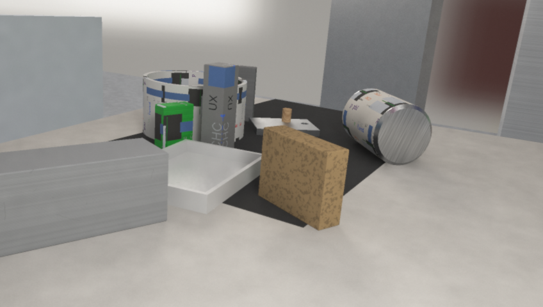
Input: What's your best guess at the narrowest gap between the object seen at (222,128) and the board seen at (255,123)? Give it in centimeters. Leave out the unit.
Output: 8.8
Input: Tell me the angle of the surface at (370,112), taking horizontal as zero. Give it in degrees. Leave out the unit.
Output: 58
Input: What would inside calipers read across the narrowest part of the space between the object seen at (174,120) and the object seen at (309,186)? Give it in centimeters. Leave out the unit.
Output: 14.6
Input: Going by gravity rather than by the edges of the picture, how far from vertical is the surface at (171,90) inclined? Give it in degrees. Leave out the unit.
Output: 0
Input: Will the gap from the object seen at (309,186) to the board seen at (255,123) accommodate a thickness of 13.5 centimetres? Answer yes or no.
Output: yes
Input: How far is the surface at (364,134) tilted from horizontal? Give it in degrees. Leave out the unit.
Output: 78
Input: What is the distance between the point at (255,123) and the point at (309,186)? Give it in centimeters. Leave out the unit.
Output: 30.4
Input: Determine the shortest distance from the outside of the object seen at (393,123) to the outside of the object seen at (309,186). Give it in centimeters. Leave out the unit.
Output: 15.4
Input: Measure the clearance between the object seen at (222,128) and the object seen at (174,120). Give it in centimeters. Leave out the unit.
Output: 1.3
